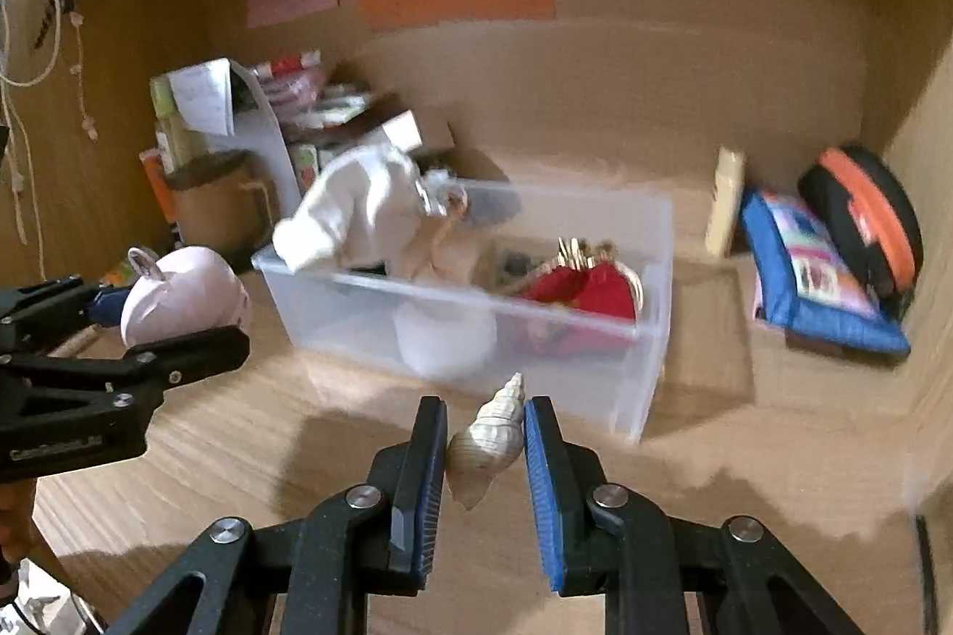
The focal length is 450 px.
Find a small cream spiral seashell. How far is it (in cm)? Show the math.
Pixel: (481, 452)
Endpoints: (449, 488), (524, 402)
Size in the image = sqrt((524 - 449)**2 + (488 - 402)**2) = 114 px
True size ~ 3.3 cm
Depth = focal length * true size / size in the image = 450 * 3.3 / 114 = 13.0 cm
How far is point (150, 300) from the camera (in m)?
0.146
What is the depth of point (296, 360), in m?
0.301
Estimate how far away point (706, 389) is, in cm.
25.4
